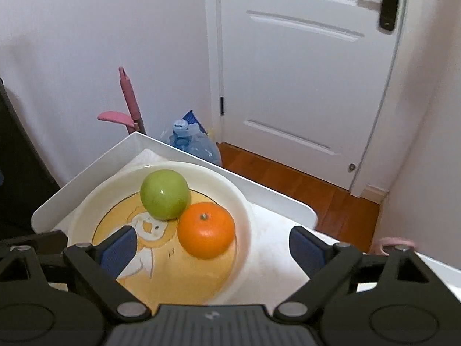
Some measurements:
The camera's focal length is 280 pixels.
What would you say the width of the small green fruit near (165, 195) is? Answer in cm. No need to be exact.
5 cm
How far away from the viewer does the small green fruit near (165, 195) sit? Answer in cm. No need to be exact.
28 cm
